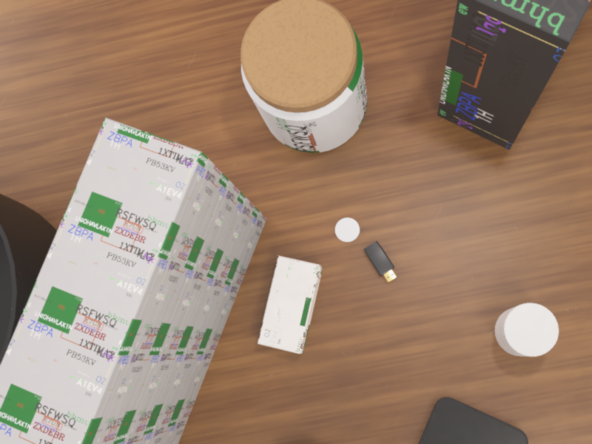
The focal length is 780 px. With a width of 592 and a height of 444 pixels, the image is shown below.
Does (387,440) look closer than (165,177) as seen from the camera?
No

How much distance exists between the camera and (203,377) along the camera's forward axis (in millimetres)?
586

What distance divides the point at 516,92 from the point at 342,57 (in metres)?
0.111

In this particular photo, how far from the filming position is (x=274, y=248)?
598mm

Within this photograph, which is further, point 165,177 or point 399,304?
point 399,304

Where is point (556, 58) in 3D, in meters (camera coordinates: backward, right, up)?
(-0.406, 0.136, 0.086)

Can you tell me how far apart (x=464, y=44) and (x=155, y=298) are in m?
0.228

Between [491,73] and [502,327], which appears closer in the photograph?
[491,73]

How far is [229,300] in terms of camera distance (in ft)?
1.890

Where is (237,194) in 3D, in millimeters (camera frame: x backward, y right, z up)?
(-497, -37, 18)

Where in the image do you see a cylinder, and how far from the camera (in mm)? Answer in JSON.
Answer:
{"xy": [527, 330], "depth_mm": 515}

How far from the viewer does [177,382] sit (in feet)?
1.699

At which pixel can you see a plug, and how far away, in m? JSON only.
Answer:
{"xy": [380, 261], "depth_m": 0.579}

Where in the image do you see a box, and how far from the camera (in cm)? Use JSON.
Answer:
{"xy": [290, 305], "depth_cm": 56.8}

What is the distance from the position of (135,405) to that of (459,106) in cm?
30.1

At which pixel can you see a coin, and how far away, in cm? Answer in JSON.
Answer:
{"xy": [347, 229], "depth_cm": 59.1}

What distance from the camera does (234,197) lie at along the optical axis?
0.492 m

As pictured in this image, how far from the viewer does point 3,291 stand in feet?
2.020

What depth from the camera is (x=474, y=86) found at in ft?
1.650

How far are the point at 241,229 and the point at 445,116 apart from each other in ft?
0.596

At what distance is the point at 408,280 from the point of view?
22.86 inches
